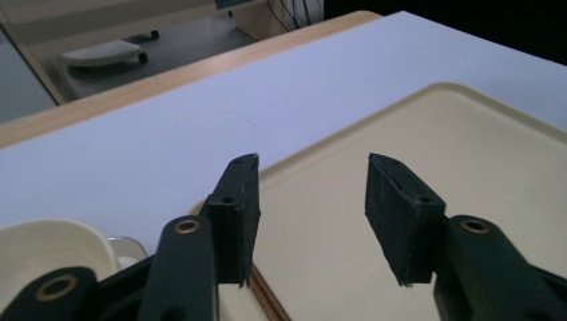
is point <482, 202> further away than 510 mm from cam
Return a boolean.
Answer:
false
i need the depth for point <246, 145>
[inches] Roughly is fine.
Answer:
About 13 in from the camera.
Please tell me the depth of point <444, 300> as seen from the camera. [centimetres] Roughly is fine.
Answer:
Roughly 7 cm from the viewpoint.
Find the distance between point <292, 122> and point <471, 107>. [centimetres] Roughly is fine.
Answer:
About 22 cm, straight-line.
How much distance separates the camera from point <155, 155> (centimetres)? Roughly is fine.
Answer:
Depth: 31 cm.
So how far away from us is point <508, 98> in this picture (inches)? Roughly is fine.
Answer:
15 in, roughly.
